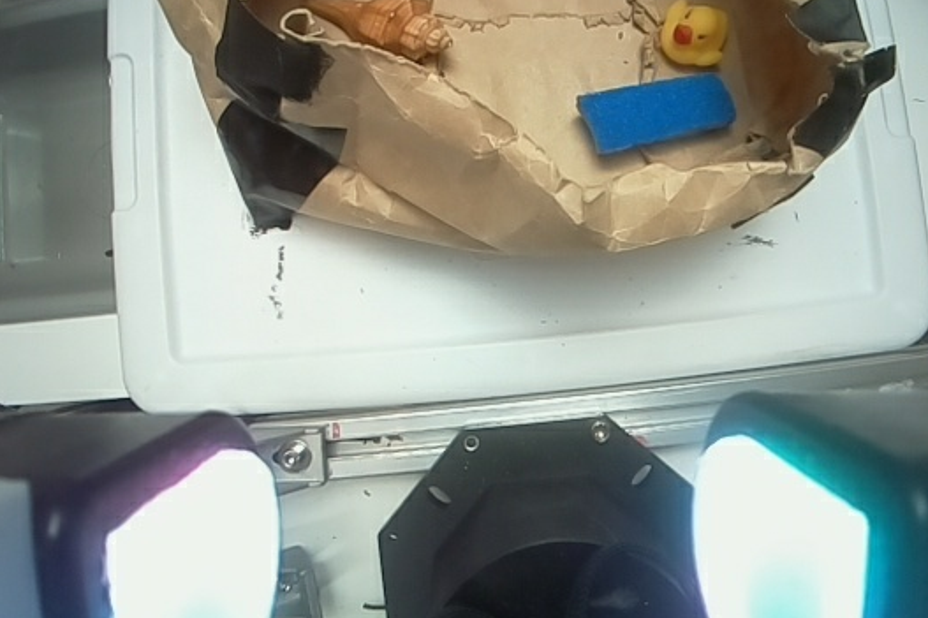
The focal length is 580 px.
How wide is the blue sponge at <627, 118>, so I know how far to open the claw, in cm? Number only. 2.7
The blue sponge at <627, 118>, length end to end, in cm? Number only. 7.0
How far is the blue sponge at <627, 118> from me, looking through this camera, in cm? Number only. 27.6
